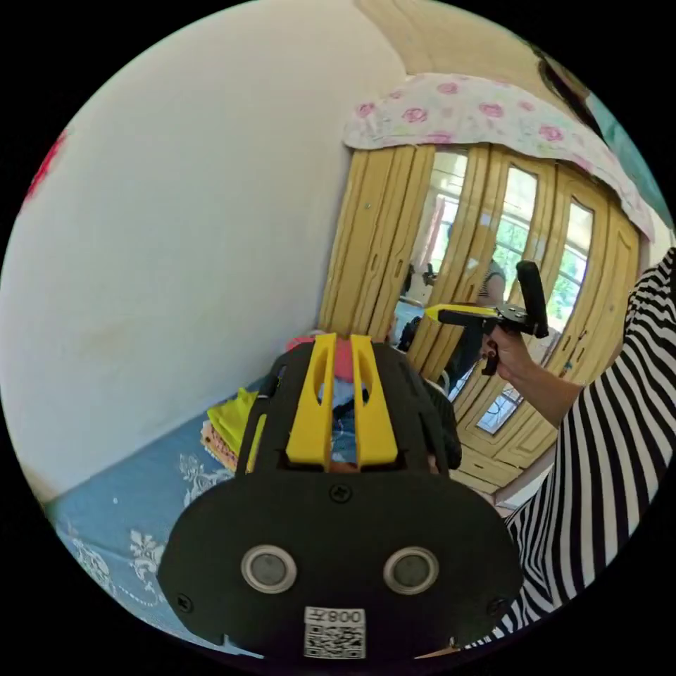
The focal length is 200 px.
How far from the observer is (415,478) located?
0.050 meters

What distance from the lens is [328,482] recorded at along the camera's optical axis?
0.050 metres

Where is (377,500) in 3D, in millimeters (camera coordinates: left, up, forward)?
(-10, -44, 45)

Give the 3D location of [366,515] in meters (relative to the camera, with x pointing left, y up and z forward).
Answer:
(-0.007, -0.047, 0.042)

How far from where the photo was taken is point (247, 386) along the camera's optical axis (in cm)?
114.6

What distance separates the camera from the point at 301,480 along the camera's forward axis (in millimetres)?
50

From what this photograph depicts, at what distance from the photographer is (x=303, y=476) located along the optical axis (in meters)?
0.051

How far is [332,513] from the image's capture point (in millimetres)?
43

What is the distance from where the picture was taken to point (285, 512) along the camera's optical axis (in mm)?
42

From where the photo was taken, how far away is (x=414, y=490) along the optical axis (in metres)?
0.047

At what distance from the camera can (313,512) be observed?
0.140 feet

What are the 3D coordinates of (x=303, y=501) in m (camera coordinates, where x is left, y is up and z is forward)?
(0.011, -0.044, 0.045)
